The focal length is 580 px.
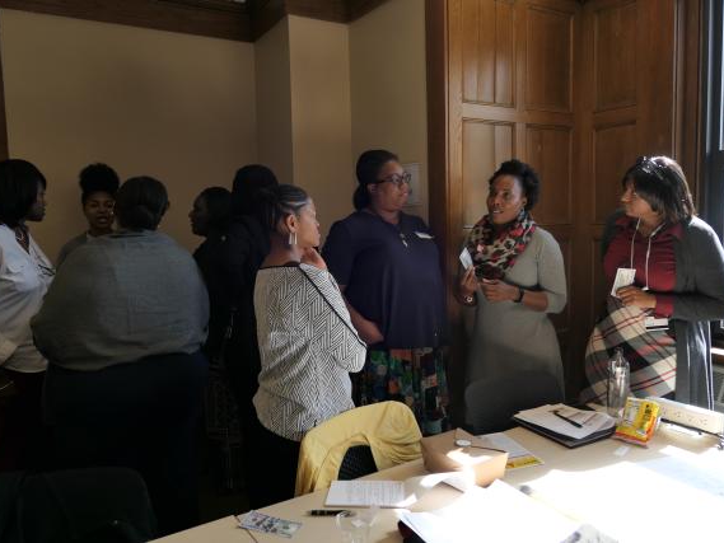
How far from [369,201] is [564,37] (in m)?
1.47

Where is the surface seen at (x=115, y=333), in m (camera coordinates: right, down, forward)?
(-0.75, 0.19, 1.79)

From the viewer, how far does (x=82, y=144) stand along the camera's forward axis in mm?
3381

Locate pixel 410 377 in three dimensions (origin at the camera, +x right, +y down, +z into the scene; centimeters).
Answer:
(21, 45, 246)

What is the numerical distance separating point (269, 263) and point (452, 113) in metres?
1.38

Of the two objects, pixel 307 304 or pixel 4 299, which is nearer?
pixel 307 304

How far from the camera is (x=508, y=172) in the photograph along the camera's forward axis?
8.21ft

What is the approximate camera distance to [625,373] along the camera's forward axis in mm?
1943

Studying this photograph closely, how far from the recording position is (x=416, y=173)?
2902mm

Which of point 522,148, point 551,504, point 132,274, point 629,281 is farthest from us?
point 522,148

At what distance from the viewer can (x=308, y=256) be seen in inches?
74.8

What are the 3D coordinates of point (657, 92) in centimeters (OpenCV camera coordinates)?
(139, -85, 272)

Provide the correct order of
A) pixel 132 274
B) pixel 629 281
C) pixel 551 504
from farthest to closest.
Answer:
1. pixel 629 281
2. pixel 132 274
3. pixel 551 504

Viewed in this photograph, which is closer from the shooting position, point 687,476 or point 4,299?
point 687,476

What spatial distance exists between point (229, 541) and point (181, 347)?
0.80 metres

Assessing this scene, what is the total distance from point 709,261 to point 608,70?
52.0 inches

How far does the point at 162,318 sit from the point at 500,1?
2174 millimetres

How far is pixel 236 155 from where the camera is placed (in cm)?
383

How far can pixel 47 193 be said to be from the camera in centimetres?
329

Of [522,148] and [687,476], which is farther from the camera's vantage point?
[522,148]

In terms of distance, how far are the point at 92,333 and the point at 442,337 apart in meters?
1.40

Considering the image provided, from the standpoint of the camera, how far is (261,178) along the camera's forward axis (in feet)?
8.08

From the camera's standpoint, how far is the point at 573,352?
3182mm
